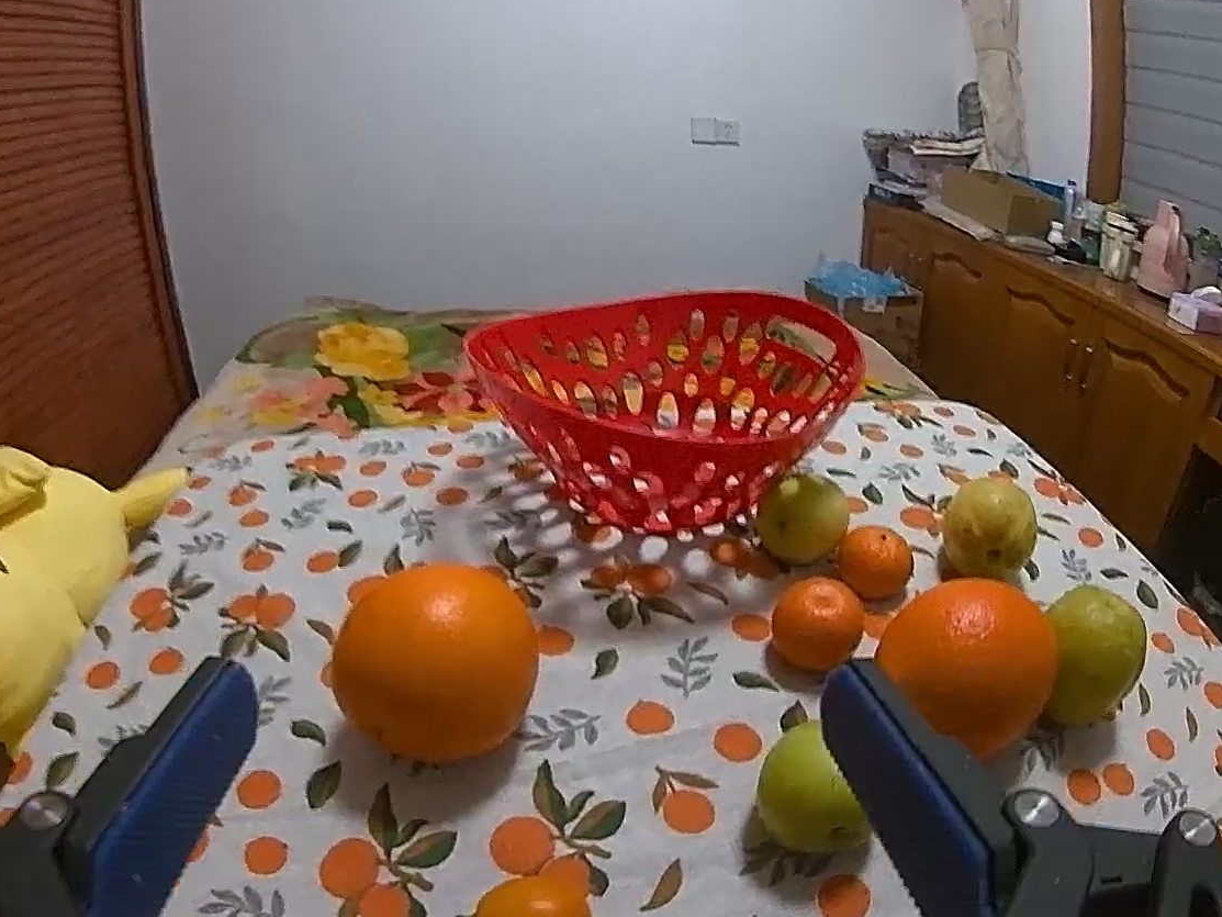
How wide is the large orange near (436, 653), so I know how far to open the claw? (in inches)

I'd estimate 3.0 in.

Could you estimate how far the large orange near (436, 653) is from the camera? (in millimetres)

230 mm from the camera.

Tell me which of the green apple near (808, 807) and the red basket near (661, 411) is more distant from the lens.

It would be the red basket.

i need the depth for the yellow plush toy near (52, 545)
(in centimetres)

About 56.4 cm from the camera.

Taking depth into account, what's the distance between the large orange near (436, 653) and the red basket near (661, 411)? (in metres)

About 0.338 m apart.

